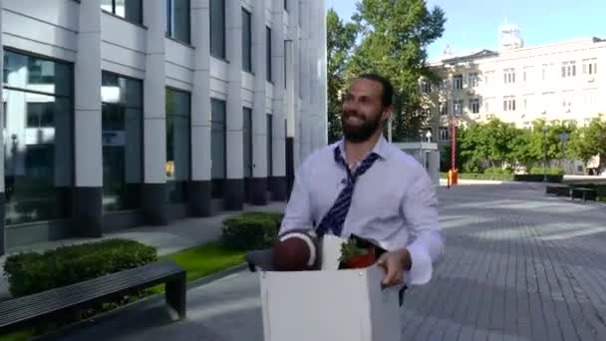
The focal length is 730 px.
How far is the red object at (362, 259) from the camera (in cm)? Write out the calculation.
Opposite edges: (344, 264), (375, 255)
Physical size ≈ 9.7 cm
Size in the image = √((375 - 344)² + (264 - 255)²) = 32 px
Distance = focal length · physical size / size in the image = 730 · 9.7 / 32 = 221.3 cm
